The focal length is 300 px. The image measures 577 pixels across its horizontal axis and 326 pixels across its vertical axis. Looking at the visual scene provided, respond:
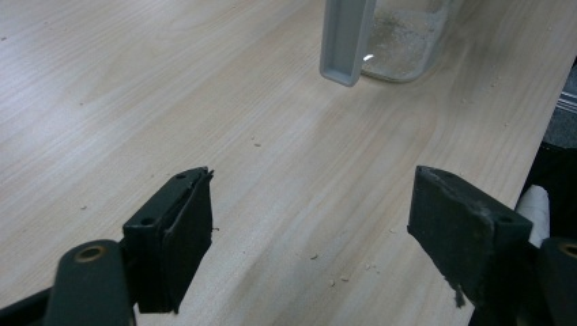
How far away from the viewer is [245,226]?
0.467ft

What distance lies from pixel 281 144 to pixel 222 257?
0.07 m

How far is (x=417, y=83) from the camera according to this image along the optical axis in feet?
0.63

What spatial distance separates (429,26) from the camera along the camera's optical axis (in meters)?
0.23

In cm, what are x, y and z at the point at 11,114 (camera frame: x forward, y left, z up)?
(19.1, 18.1, 3.2)

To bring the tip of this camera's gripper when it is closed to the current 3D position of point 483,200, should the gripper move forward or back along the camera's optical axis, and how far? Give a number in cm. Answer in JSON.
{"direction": "back", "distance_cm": 4.1}

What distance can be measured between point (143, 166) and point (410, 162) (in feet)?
0.48

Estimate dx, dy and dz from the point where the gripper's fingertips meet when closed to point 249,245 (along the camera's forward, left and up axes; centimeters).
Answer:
(2.4, 2.8, -3.1)

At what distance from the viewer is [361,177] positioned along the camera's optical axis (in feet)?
0.51

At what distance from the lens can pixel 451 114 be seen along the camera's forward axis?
0.18 m

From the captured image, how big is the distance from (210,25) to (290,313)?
0.22m

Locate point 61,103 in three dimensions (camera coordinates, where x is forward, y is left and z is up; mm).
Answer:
(195, 151, 40)

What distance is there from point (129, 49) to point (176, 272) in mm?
214

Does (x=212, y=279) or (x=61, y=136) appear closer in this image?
(x=212, y=279)

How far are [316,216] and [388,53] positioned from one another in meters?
0.14

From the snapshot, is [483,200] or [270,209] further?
[270,209]

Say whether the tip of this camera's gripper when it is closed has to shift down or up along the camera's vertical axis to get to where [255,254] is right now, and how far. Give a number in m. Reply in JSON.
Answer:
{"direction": "down", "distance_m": 0.034}

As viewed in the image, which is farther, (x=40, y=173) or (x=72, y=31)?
(x=72, y=31)

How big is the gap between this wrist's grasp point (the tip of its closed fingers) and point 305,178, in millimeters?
42

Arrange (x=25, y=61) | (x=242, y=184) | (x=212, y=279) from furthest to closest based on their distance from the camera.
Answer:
1. (x=25, y=61)
2. (x=242, y=184)
3. (x=212, y=279)

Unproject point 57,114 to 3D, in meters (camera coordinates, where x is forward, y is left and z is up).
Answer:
(0.190, 0.150, 0.031)

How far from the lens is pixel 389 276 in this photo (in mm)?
127

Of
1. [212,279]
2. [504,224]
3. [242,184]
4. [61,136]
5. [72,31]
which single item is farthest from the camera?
[72,31]

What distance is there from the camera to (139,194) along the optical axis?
6.08 inches

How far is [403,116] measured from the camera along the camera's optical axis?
176 mm

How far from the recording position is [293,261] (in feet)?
0.43
